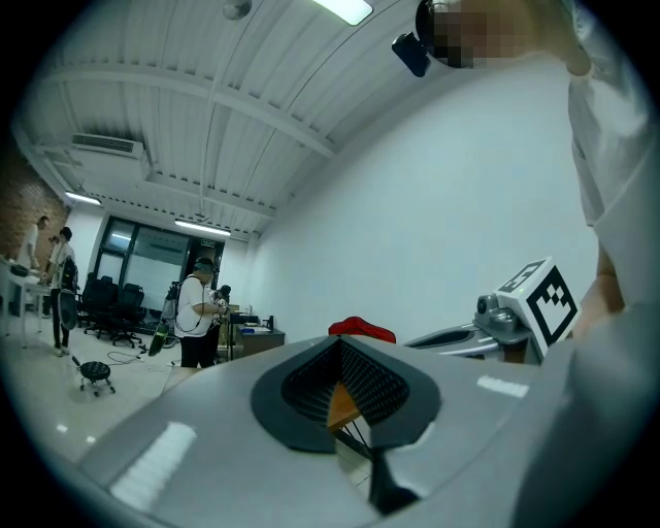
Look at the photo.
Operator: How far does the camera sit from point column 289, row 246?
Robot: Around 196.2cm.
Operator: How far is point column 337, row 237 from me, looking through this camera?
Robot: It's about 126.2cm away.
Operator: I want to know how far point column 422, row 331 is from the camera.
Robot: 63.5cm.
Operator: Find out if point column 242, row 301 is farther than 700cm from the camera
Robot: Nope
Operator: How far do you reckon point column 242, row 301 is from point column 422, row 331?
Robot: Just about 368.3cm.
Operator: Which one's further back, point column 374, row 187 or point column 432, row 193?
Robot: The more distant is point column 374, row 187.
